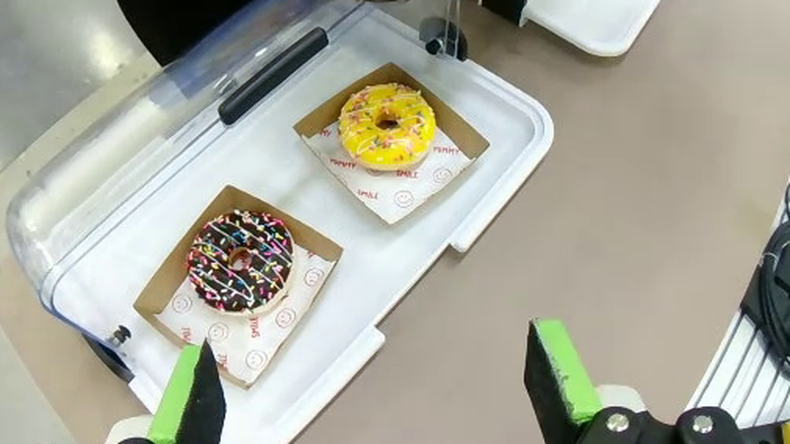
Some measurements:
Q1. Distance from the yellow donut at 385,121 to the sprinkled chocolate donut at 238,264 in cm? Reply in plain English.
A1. Measured point to point, the sprinkled chocolate donut at 238,264 and the yellow donut at 385,121 are 19.8 cm apart.

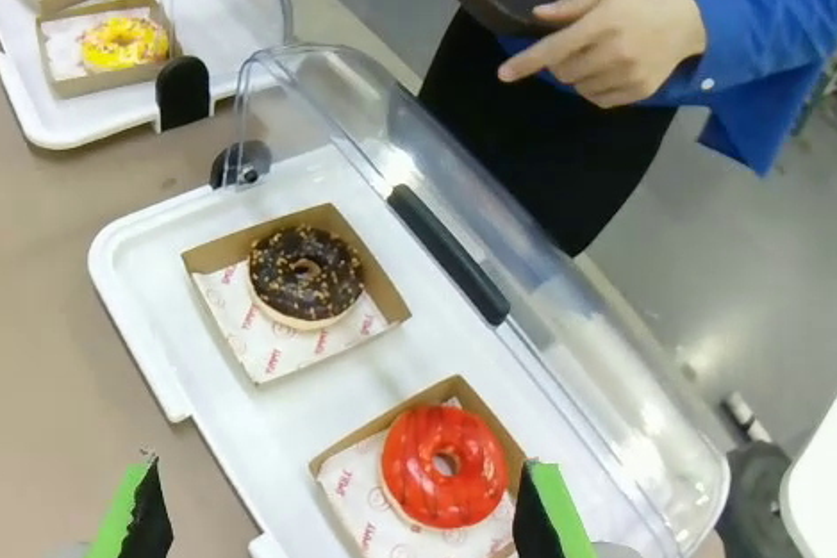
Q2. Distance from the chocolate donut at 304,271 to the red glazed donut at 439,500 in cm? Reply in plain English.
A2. Measured point to point, the red glazed donut at 439,500 and the chocolate donut at 304,271 are 21.2 cm apart.

